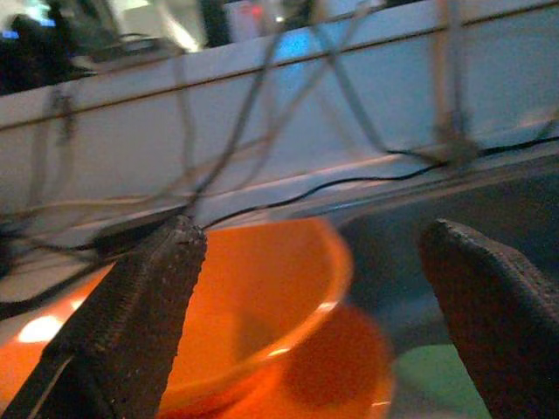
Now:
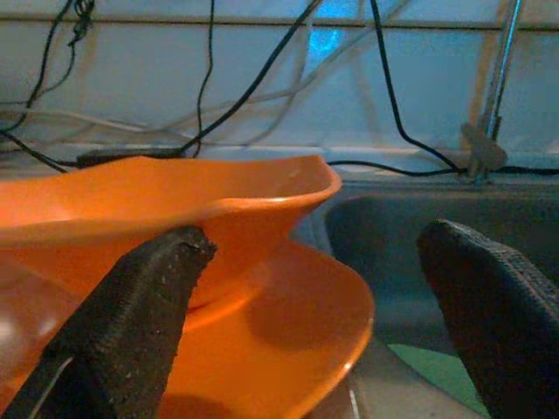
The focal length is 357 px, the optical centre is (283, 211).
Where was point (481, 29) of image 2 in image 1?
[429, 34]
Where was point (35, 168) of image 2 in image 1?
[51, 258]
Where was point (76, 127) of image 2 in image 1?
[78, 210]
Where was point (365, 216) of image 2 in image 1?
[364, 232]
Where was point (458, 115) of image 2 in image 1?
[428, 115]
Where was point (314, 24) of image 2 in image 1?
[274, 67]
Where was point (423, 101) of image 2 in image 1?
[392, 110]
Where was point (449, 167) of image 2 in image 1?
[430, 163]
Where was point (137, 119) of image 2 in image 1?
[133, 190]
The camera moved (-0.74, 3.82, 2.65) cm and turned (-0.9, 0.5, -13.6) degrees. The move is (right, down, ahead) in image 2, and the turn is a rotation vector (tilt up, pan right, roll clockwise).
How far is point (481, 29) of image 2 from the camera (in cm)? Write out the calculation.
In image 1: (429, 34)
Lens distortion: small
Corrected for the turn = (429, 34) rotated by (0.9, -0.5, 13.6) degrees = (465, 67)
Disparity in y = 67 - 29 = 38 px
Pixels from centre = 67 - 211 = -144 px
Depth = (focal length * move down - pixels from centre * move ahead) / disparity = (357 * 3.82 - (-144) * 2.65) / 38 = (1363.74 - (-381.6)) / 38 = 1745.34 / 38 = 45.9 cm
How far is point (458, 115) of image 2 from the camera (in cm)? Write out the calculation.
In image 1: (428, 115)
Lens distortion: small
Corrected for the turn = (428, 115) rotated by (0.9, -0.5, 13.6) degrees = (444, 146)
Disparity in y = 146 - 115 = 31 px
Pixels from centre = 146 - 211 = -65 px
Depth = (focal length * move down - pixels from centre * move ahead) / disparity = (357 * 3.82 - (-65) * 2.65) / 31 = (1363.74 - (-172.25)) / 31 = 1535.99 / 31 = 49.5 cm
